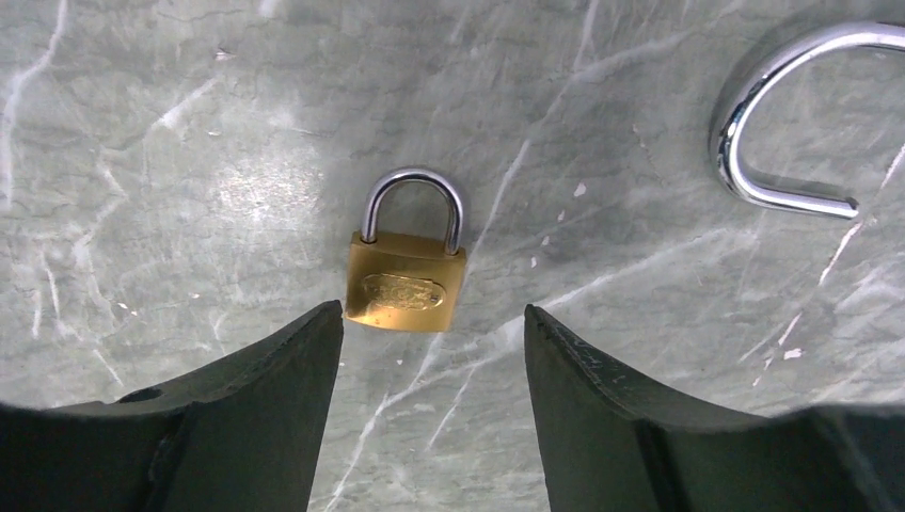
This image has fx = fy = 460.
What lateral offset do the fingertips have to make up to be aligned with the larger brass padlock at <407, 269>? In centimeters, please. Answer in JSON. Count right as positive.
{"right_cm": -0.8}
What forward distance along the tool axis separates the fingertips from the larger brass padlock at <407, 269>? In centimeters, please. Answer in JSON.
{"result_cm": 0.9}
